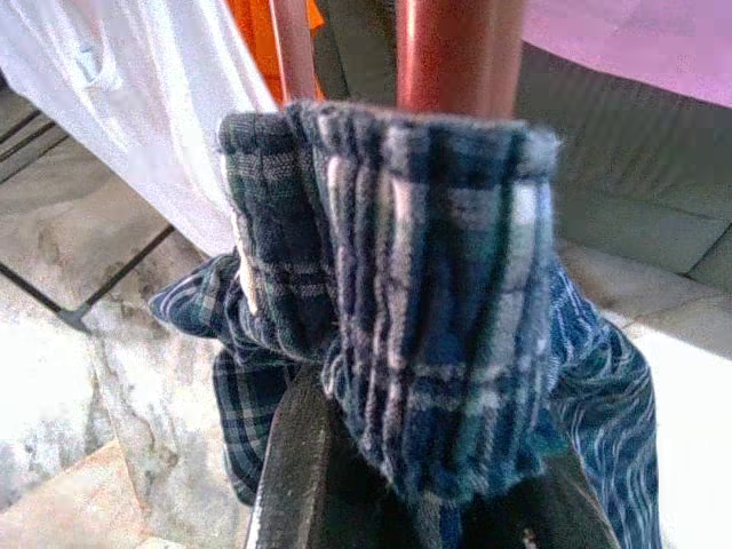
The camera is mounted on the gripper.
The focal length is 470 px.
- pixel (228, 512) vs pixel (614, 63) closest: pixel (614, 63)
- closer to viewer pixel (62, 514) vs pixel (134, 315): pixel (62, 514)
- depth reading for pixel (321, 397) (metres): 0.066
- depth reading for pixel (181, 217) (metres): 0.767
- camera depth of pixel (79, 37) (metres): 0.533
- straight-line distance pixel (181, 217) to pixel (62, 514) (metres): 0.554
